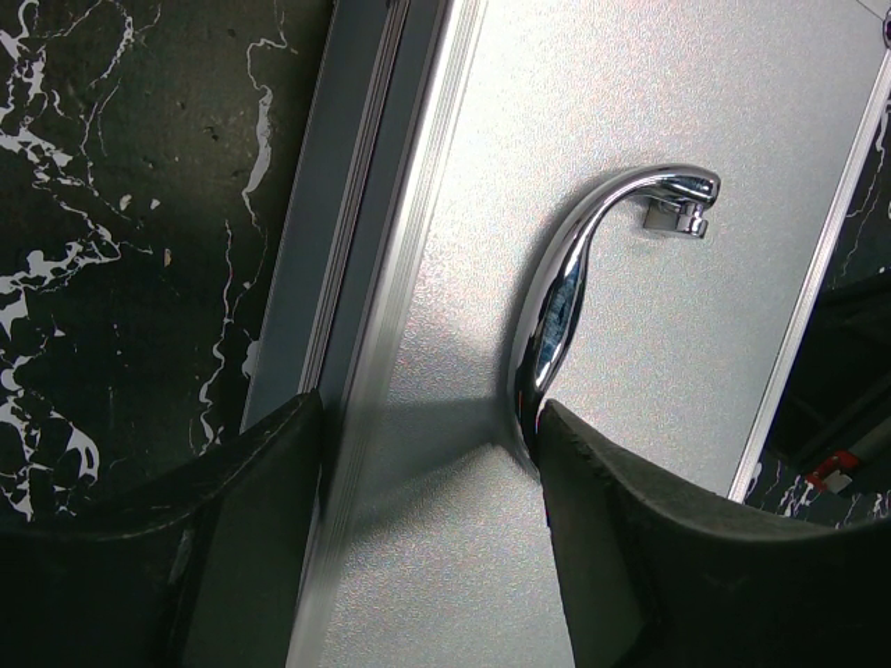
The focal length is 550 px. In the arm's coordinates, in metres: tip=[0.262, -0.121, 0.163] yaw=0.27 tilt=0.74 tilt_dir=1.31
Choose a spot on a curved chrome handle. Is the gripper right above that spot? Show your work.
Curved chrome handle: at (682, 188)
Where the gripper would land: (428, 407)
Gap right in the image ≈ 0.063 m
Gap up in the image ≈ 0.058 m
Image right, in the arm's axes = (cos(yaw), sin(yaw)) = (cos(0.27), sin(0.27)) = (0.964, 0.267)
Image up, in the arm's axes = (-sin(yaw), cos(yaw)) = (-0.267, 0.964)
Move = gap right × image right + gap up × image up = 0.063 × (0.964, 0.267) + 0.058 × (-0.267, 0.964) = (0.045, 0.073) m
Target = tip + move = (0.262, -0.121) + (0.045, 0.073) = (0.307, -0.048) m
Length of the move = √(0.045² + 0.073²) = 0.086 m
Lined up (within 0.02 m)? 0.086 ≥ 0.02, so no
